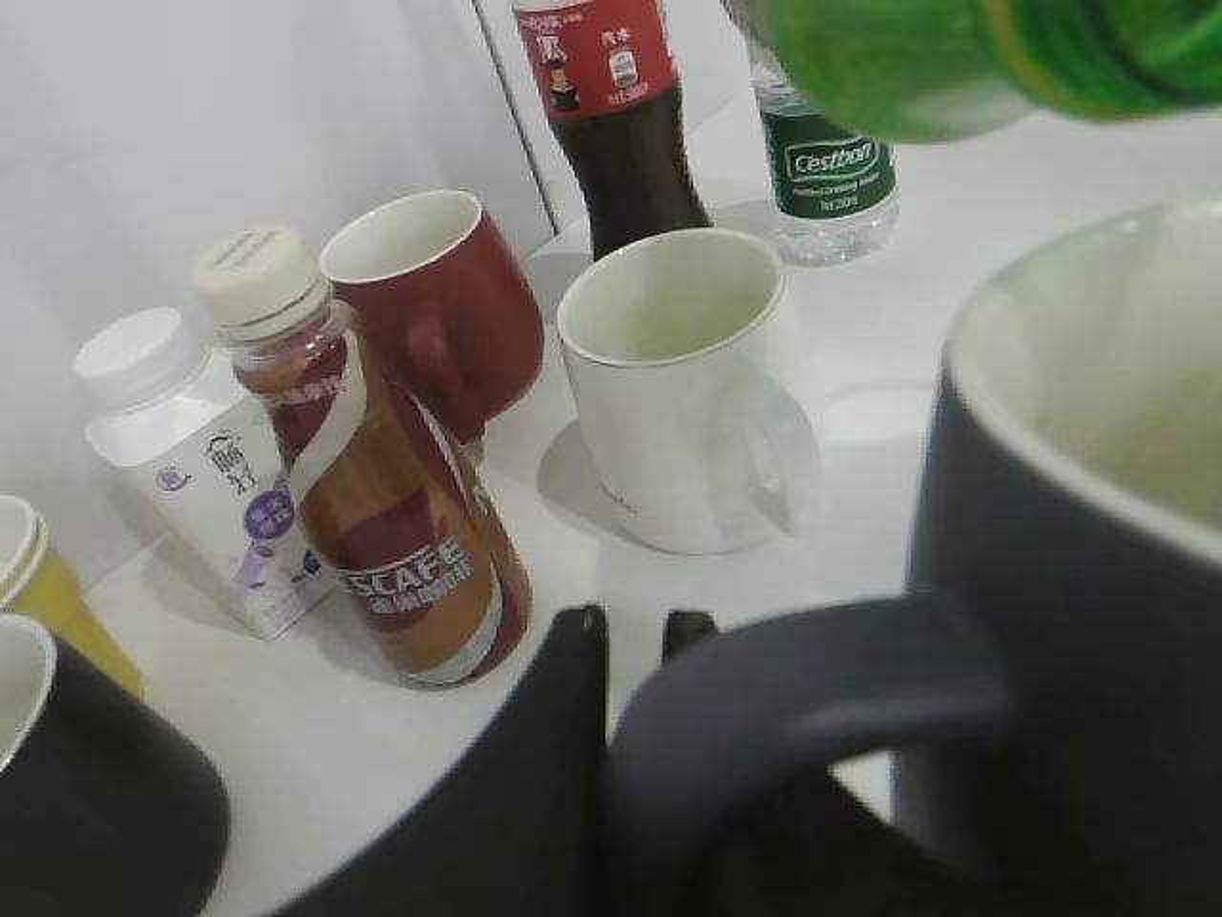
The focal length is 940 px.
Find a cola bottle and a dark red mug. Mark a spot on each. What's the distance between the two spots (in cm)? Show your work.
Cola bottle: pixel (611, 115), depth: about 39.6 cm
Dark red mug: pixel (432, 297), depth: about 39.9 cm
Offset in the image plane: about 10.7 cm
Depth offset = 39.9 - 39.6 = 0.3 cm
Total distance = sqrt(offset in the image plane^2 + depth offset^2) = sqrt(10.7^2 + 0.3^2) = 10.7 cm
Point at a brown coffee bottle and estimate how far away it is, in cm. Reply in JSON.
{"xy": [371, 480], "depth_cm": 27.5}
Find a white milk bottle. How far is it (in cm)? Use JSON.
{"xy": [182, 459], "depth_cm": 32.1}
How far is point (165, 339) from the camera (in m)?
0.320
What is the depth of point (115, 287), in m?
0.400
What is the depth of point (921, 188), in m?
0.499
